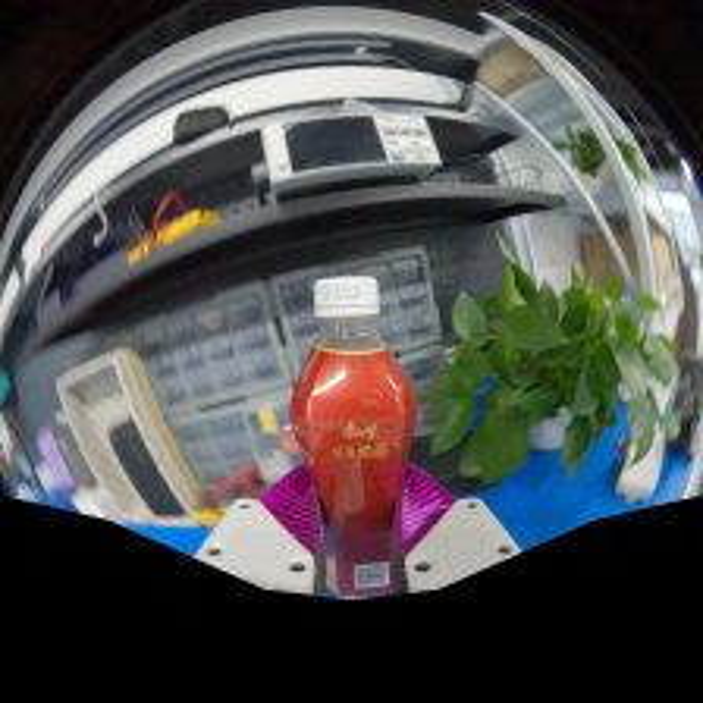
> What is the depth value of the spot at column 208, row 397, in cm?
44.8 cm
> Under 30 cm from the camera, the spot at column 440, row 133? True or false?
false
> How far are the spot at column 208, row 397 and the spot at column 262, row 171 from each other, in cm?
38.5 cm
